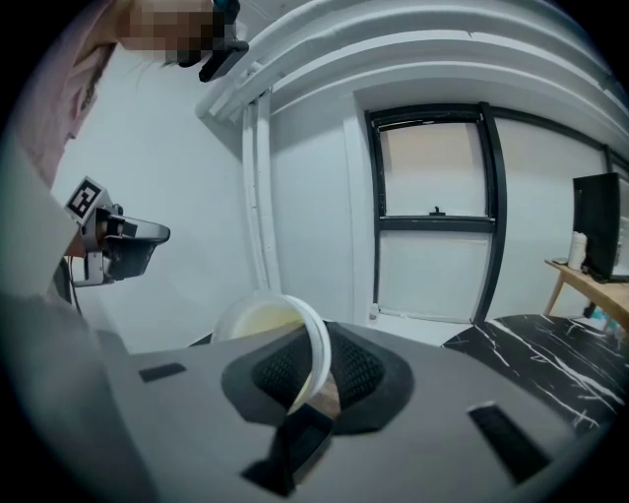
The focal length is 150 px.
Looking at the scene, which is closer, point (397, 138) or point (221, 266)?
point (397, 138)

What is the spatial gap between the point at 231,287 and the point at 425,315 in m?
1.744

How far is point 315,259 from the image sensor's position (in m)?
1.118

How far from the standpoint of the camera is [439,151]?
2.364 ft

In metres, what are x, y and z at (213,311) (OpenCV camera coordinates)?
(-0.893, 0.528, 1.122)

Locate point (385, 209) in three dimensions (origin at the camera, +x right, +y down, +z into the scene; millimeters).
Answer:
(534, -320, 1028)

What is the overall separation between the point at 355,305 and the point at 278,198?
1036 millimetres

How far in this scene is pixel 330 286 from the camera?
1.107m

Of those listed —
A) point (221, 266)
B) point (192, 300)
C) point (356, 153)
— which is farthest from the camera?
point (221, 266)

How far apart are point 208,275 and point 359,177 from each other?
4.428ft

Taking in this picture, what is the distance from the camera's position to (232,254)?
127.9 cm

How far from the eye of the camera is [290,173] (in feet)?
3.440

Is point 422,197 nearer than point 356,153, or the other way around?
point 356,153

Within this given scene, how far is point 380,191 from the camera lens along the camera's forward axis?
0.990 metres

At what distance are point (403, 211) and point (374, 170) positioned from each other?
1.201 ft

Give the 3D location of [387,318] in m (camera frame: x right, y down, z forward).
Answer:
(0.621, 0.579, 1.134)

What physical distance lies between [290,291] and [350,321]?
0.601 metres

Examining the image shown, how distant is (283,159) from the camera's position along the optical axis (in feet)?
3.468

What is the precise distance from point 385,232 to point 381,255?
18.6cm

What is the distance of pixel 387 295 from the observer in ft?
3.865

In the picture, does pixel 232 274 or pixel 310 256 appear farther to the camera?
pixel 232 274

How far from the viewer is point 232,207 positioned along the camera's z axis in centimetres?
124.4

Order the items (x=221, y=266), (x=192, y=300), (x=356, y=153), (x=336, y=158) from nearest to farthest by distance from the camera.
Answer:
(x=356, y=153) < (x=336, y=158) < (x=192, y=300) < (x=221, y=266)
